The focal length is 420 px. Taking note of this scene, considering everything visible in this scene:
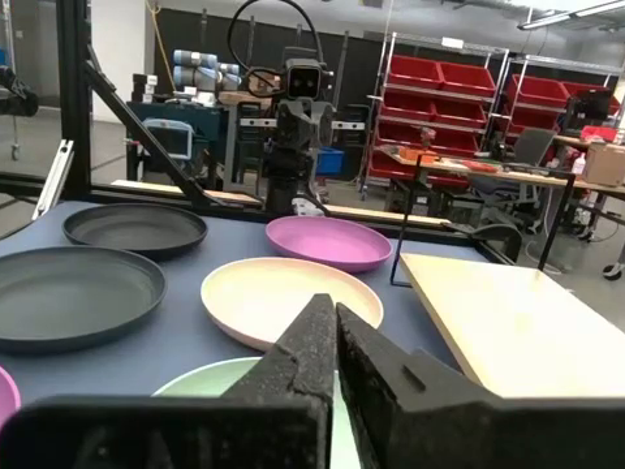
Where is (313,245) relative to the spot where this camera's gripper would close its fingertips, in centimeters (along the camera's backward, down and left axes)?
(-55.4, -0.2, 0.4)

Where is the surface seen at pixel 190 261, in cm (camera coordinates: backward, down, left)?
(-54.8, 3.5, 16.1)

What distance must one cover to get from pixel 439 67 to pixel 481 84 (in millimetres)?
447

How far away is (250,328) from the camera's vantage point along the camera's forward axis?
1.343 ft

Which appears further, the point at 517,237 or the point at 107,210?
the point at 517,237

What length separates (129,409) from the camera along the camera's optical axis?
35mm

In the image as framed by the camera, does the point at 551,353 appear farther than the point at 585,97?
No

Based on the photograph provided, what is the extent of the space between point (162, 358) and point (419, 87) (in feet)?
13.957

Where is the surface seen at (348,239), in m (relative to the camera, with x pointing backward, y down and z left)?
(-0.693, 0.008, -0.057)

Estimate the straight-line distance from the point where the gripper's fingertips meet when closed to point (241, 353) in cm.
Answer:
28.8

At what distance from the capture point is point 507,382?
13.43 inches

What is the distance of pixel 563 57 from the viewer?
4.820 metres

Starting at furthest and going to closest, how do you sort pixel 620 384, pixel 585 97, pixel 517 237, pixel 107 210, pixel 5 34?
pixel 585 97 > pixel 5 34 > pixel 517 237 > pixel 107 210 > pixel 620 384

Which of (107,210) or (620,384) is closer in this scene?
(620,384)

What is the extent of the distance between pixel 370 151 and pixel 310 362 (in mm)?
4350

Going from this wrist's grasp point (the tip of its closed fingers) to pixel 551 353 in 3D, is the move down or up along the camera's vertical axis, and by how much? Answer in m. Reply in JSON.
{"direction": "down", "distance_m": 0.089}

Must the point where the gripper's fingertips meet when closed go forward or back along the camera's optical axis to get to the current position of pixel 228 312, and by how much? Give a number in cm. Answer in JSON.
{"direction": "forward", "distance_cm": 32.1}

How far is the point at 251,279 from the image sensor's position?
1.644ft

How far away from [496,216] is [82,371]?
4.112 m

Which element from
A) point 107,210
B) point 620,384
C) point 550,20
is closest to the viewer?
point 620,384

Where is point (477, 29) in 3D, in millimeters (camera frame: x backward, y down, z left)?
(-4737, -2255, -1803)

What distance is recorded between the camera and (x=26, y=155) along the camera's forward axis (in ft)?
11.101

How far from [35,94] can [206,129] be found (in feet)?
5.584

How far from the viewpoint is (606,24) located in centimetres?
477.2

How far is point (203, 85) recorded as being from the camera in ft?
8.374

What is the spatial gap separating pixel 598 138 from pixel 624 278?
3.571 feet

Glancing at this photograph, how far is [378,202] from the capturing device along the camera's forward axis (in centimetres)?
398.5
